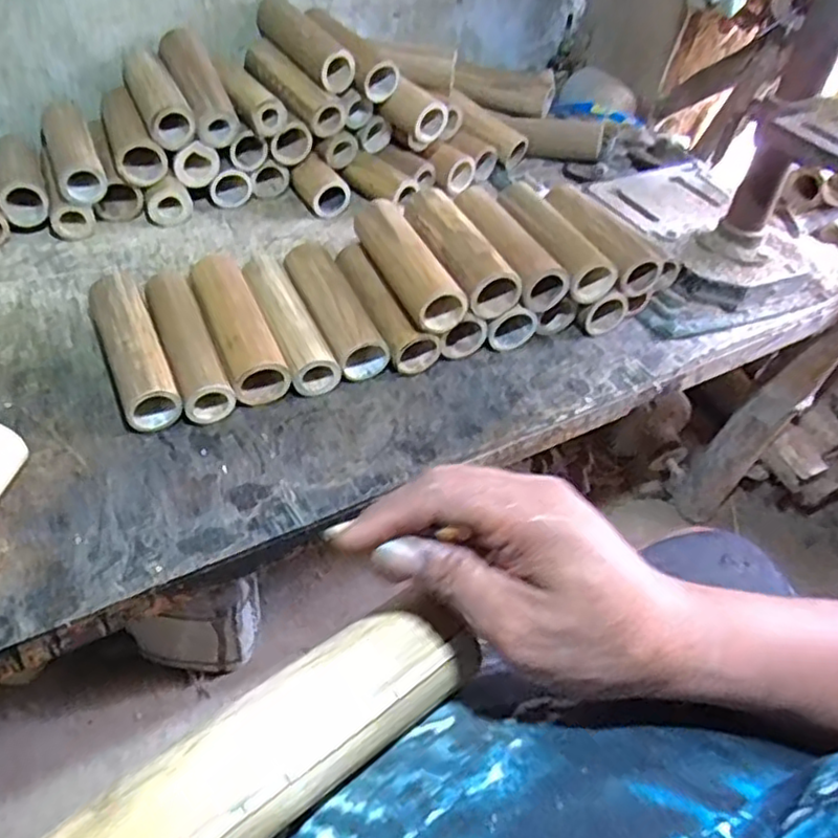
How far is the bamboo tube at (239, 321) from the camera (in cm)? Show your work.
Endpoints: (208, 255), (270, 403)
Actual size ≈ 16.3 cm
Size in pixels = √((270 − 208)² + (403 − 255)²) = 160 px
Focal length ≈ 700 px
Distance = focal length × actual size ÷ size in pixels = 700 × 16.3 ÷ 160 = 71.3 cm
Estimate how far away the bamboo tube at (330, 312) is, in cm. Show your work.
Endpoints: (300, 245), (373, 378)
Actual size ≈ 16.3 cm
Size in pixels = √((373 − 300)² + (378 − 245)²) = 152 px
Distance = focal length × actual size ÷ size in pixels = 700 × 16.3 ÷ 152 = 75.1 cm
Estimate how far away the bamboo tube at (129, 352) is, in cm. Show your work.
Endpoints: (102, 276), (161, 430)
Actual size ≈ 15.9 cm
Size in pixels = √((161 − 102)² + (430 − 276)²) = 165 px
Distance = focal length × actual size ÷ size in pixels = 700 × 15.9 ÷ 165 = 67.5 cm
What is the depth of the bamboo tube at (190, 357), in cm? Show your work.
Endpoints: (165, 271), (217, 422)
Actual size ≈ 15.8 cm
Size in pixels = √((217 − 165)² + (422 − 271)²) = 160 px
Distance = focal length × actual size ÷ size in pixels = 700 × 15.8 ÷ 160 = 69.1 cm
